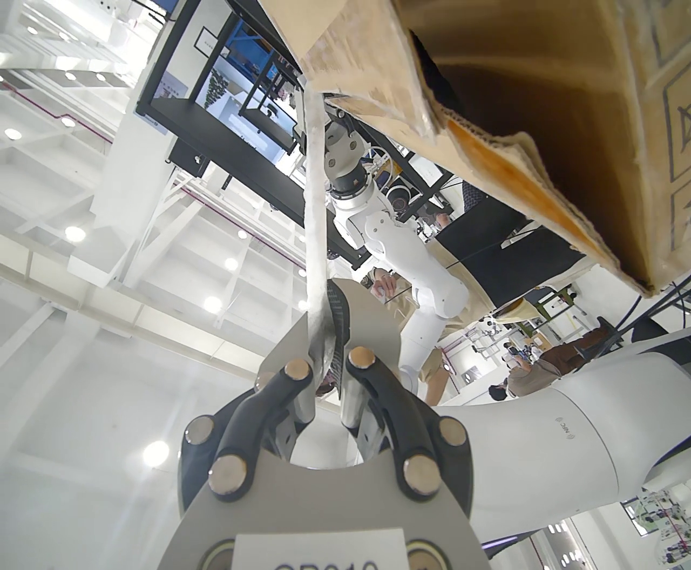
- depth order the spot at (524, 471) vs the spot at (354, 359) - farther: the spot at (524, 471)
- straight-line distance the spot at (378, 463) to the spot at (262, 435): 29 mm
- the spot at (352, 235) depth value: 487 mm
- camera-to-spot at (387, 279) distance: 1143 mm
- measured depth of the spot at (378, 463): 61 mm
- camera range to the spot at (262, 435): 65 mm
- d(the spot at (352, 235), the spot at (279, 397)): 433 mm
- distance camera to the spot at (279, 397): 75 mm
